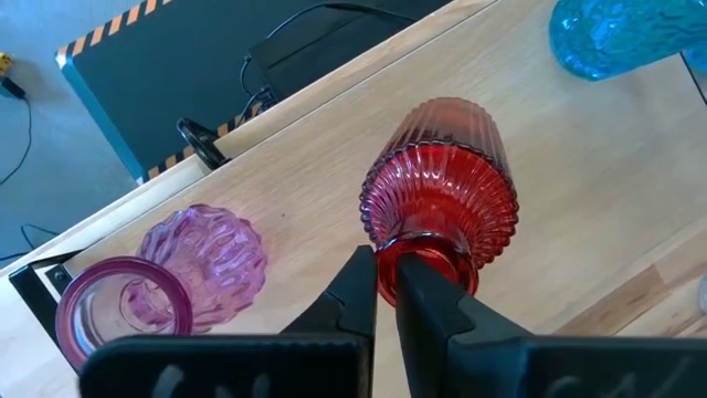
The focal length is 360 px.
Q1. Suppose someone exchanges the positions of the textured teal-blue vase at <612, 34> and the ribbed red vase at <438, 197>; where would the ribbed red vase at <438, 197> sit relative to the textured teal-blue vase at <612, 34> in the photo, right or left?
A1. Right.

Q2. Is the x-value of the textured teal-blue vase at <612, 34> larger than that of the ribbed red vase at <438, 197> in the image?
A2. Yes.

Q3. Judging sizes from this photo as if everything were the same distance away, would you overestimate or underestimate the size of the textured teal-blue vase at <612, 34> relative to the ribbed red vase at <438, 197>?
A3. Underestimate.

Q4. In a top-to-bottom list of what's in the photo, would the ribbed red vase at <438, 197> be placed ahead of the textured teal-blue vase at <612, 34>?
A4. No.

